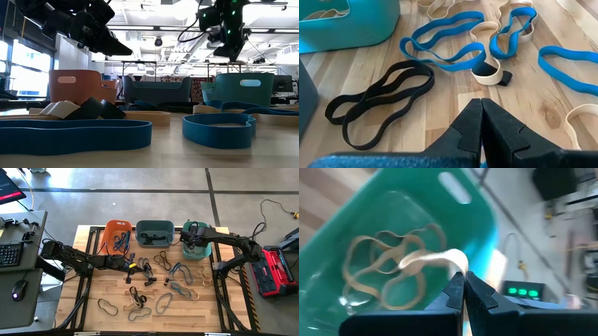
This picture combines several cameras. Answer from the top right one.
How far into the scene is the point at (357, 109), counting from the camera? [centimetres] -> Approx. 29.6 cm.
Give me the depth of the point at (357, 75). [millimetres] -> Approx. 364 mm.
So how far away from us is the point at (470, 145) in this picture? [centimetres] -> Approx. 6.2 cm.
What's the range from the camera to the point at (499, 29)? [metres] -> Approx. 0.370 m.
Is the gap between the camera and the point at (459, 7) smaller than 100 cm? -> Yes.
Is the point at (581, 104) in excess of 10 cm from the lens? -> Yes.
